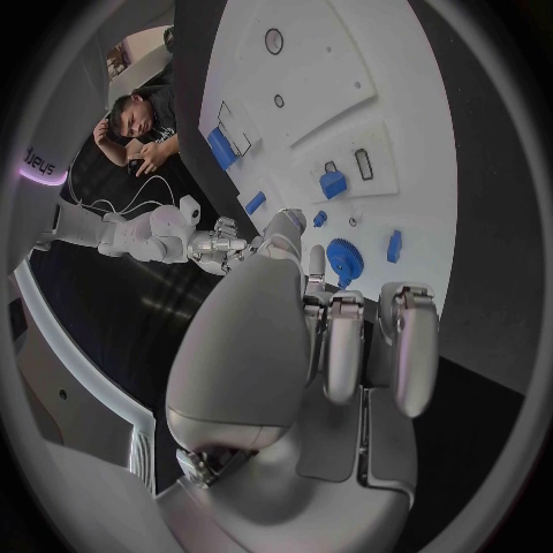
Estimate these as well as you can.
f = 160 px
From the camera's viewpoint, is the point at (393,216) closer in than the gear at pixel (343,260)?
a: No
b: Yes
b
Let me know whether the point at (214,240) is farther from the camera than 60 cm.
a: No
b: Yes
a
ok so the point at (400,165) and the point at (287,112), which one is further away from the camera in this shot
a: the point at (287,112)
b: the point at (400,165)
a
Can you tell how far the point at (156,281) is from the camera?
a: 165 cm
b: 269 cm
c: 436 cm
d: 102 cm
d
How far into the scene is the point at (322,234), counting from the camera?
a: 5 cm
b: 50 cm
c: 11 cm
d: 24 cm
d
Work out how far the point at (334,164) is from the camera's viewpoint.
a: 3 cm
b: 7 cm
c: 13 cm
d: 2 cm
c
